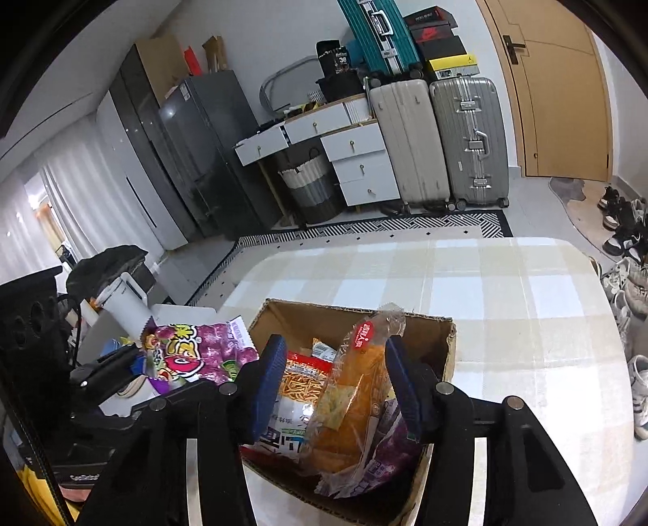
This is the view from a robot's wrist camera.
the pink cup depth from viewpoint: not in the image
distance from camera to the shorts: can't see any shorts
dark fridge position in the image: (202, 153)
